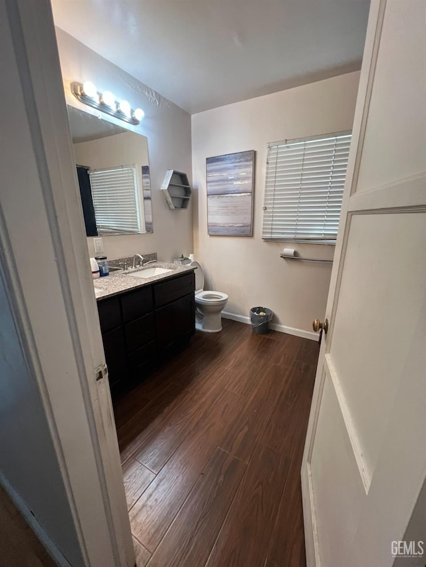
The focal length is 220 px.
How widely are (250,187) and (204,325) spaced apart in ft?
5.55

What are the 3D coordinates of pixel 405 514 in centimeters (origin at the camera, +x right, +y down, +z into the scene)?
(26, 31, 30)

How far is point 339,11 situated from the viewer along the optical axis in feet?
4.43

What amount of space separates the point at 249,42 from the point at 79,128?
1377 millimetres

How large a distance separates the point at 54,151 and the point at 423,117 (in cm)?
69

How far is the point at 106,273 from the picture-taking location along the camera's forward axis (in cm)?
190

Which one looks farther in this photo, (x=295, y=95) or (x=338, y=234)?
(x=295, y=95)

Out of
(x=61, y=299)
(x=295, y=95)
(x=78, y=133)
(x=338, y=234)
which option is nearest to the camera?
(x=61, y=299)

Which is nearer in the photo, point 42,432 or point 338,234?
point 42,432

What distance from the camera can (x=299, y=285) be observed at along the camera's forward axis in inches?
98.2

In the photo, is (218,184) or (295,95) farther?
(218,184)

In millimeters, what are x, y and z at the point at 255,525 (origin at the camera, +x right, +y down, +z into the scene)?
(193, 1107, 1017)

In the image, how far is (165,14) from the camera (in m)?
1.35

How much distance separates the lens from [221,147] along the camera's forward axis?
2.56 meters

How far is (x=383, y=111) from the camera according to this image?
22.1 inches

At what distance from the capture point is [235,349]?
7.74 feet

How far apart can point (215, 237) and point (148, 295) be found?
139cm

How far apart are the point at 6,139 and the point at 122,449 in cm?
160

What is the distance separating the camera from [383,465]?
371 millimetres

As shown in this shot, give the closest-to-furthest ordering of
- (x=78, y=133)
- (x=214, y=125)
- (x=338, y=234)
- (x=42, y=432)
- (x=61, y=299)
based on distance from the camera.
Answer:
(x=61, y=299)
(x=42, y=432)
(x=338, y=234)
(x=78, y=133)
(x=214, y=125)

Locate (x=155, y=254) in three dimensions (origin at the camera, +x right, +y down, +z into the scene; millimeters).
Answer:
(-639, -325, 2469)

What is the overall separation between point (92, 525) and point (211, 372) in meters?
1.36

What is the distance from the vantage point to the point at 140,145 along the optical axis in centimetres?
212
